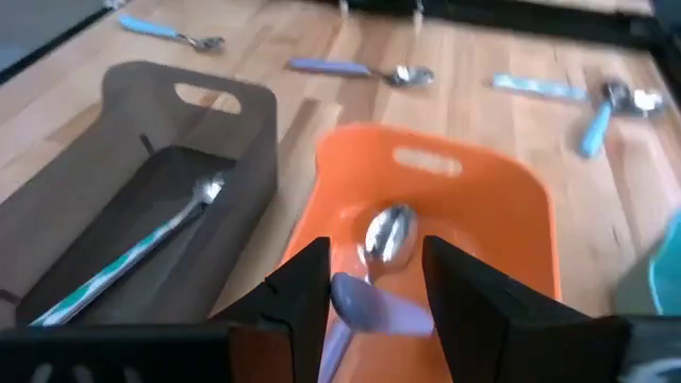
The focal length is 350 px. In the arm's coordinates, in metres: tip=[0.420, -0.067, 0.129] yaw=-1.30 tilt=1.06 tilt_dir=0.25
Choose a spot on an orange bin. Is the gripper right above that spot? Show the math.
Orange bin: pixel (476, 197)
Where the gripper would land: (353, 363)
Error right in the picture ≈ 0.083 m
Error up in the picture ≈ 0.097 m
Picture right, in the arm's axes = (cos(yaw), sin(yaw)) = (cos(-1.30), sin(-1.30)) = (0.267, -0.964)
Picture up, in the arm's axes = (-sin(yaw), cos(yaw)) = (0.964, 0.267)
Move = error right × picture right + error up × picture up = 0.083 × (0.267, -0.964) + 0.097 × (0.964, 0.267) = (0.116, -0.054) m
New position = tip + move = (0.420, -0.067) + (0.116, -0.054) = (0.536, -0.121) m
Length of the move = √(0.116² + (-0.054)²) = 0.128 m
Lined up (within 0.02 m)? 0.128 ≥ 0.02, so no
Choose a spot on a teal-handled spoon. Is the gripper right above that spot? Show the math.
Teal-handled spoon: pixel (69, 306)
Where the gripper would land: (353, 363)
Error right in the picture ≈ -0.181 m
Error up in the picture ≈ 0.027 m
Picture right, in the arm's axes = (cos(yaw), sin(yaw)) = (cos(-1.30), sin(-1.30)) = (0.267, -0.964)
Picture up, in the arm's axes = (-sin(yaw), cos(yaw)) = (0.964, 0.267)
Move = error right × picture right + error up × picture up = -0.181 × (0.267, -0.964) + 0.027 × (0.964, 0.267) = (-0.022, 0.182) m
New position = tip + move = (0.420, -0.067) + (-0.022, 0.182) = (0.398, 0.115) m
Length of the move = √((-0.022)² + 0.182²) = 0.183 m
Lined up (within 0.02 m)? 0.183 ≥ 0.02, so no
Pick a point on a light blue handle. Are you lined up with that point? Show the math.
Light blue handle: pixel (594, 137)
Where the gripper would land: (353, 363)
Error right in the picture ≈ 0.239 m
Error up in the picture ≈ 0.206 m
Picture right, in the arm's axes = (cos(yaw), sin(yaw)) = (cos(-1.30), sin(-1.30)) = (0.267, -0.964)
Picture up, in the arm's axes = (-sin(yaw), cos(yaw)) = (0.964, 0.267)
Move = error right × picture right + error up × picture up = 0.239 × (0.267, -0.964) + 0.206 × (0.964, 0.267) = (0.262, -0.175) m
New position = tip + move = (0.420, -0.067) + (0.262, -0.175) = (0.682, -0.242) m
Length of the move = √(0.262² + (-0.175)²) = 0.315 m
Lined up (within 0.02 m)? 0.315 ≥ 0.02, so no
